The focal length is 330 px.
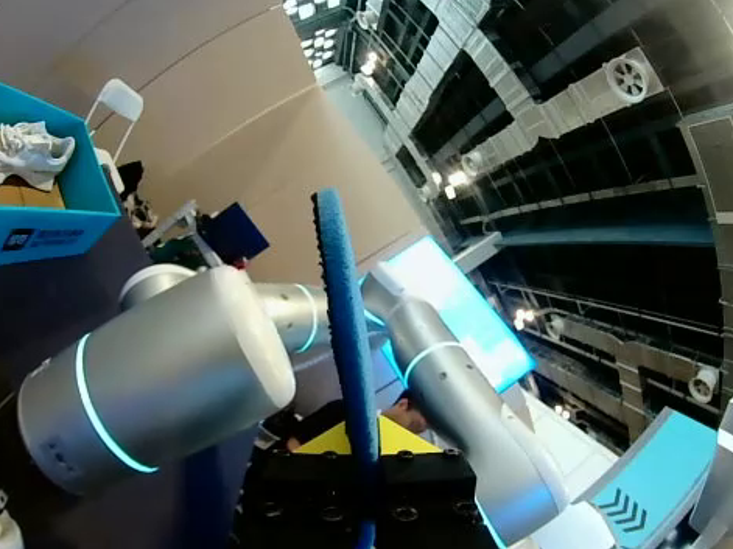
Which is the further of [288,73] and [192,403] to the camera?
[288,73]

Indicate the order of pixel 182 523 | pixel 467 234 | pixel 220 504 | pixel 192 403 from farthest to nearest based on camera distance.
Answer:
pixel 467 234, pixel 220 504, pixel 182 523, pixel 192 403

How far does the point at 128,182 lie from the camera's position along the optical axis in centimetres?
166.2

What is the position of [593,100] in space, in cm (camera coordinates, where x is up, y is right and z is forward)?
(261.2, 327.7, 346.0)

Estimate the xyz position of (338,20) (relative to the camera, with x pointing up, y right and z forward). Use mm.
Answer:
(6944, -799, 7008)

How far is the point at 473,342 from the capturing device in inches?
63.41

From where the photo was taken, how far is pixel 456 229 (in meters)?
9.516

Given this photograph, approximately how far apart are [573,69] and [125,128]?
235.07 inches

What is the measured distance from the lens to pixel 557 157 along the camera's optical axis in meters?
5.339

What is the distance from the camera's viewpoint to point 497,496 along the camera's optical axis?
240mm

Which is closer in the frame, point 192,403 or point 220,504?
point 192,403

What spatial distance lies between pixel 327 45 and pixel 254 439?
32.550 feet

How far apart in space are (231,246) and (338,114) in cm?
138.8

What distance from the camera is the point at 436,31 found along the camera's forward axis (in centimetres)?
522.7

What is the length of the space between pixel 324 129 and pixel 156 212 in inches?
58.11

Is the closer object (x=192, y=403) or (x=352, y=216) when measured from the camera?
(x=192, y=403)

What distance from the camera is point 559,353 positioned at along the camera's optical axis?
8114mm

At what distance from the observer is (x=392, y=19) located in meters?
6.168

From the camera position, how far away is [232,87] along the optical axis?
6.608 ft

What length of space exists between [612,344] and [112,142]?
8878 mm

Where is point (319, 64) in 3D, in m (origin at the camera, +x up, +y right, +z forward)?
(6.348, -1.425, 8.412)

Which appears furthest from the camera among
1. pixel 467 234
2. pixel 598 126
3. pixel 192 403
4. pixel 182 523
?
pixel 467 234

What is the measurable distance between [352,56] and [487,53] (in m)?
5.197
